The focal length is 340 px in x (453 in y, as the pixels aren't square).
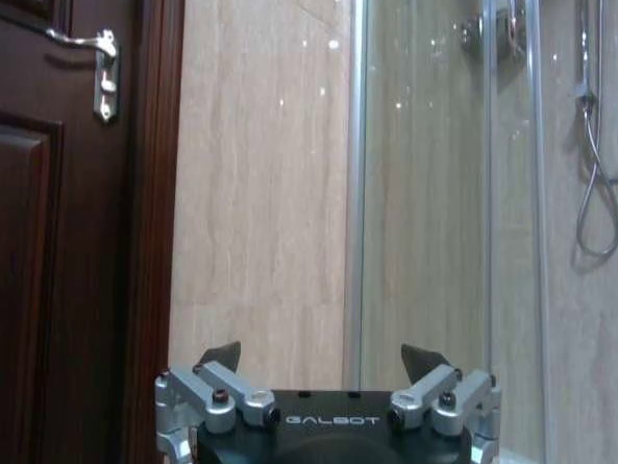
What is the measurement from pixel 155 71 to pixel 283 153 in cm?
31.5

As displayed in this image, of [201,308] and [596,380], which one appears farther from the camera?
[596,380]

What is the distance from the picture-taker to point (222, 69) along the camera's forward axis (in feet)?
2.469

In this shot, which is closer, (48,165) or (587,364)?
(48,165)

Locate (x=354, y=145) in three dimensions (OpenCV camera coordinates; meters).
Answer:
(0.131, -0.186, 0.975)

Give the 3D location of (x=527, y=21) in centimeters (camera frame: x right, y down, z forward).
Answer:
(45.2, -32.6, 70.8)

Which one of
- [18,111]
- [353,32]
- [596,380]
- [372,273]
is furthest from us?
[596,380]

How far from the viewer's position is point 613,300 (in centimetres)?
111.7

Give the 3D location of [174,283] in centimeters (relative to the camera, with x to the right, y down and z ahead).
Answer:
(-26.7, 7.6, 66.5)

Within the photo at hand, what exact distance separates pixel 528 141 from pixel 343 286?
49.7 centimetres

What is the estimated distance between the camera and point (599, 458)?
3.610ft

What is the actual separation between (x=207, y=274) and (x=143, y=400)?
212 millimetres

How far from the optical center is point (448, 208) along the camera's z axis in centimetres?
76.9

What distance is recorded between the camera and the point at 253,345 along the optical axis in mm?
761

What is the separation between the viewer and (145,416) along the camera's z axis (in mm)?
605

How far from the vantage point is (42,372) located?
0.610 m

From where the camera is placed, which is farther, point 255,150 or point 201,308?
point 255,150

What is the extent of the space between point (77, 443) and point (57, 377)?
10.4cm

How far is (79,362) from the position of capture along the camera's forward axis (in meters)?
0.644

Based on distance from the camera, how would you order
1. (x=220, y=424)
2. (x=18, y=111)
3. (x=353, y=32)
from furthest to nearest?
(x=353, y=32)
(x=18, y=111)
(x=220, y=424)

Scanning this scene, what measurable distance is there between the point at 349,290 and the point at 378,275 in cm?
8.7

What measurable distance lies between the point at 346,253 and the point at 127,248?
1.795ft

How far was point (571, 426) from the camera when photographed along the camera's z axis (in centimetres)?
116.0
